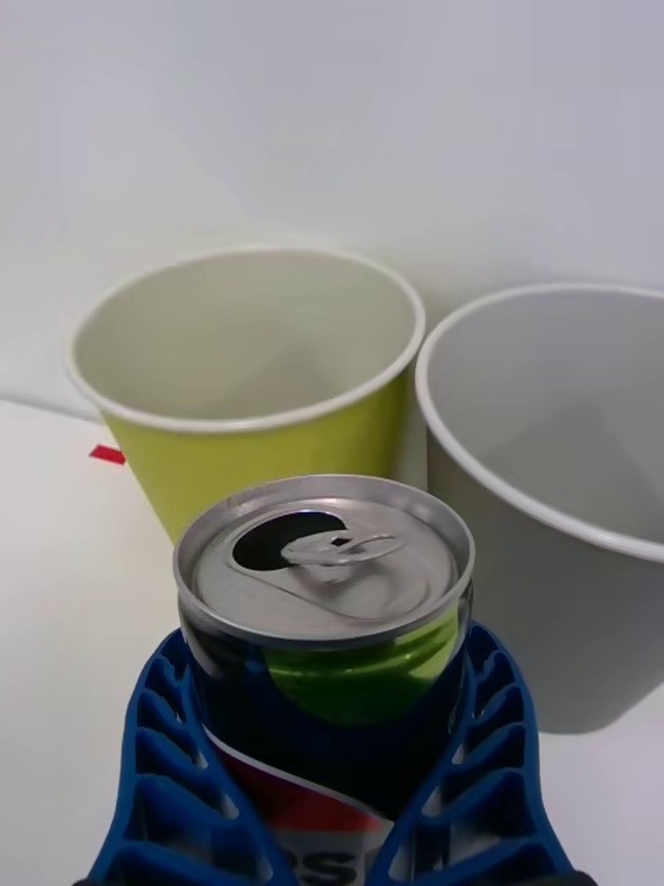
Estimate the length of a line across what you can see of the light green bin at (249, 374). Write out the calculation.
Real span ≈ 17.8 cm
Edges: (108, 426), (425, 325)
Span in the image = √((425 - 108)² + (426 - 325)²) = 333 px
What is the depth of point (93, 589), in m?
0.45
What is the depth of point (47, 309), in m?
0.52
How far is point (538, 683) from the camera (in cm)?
30.7
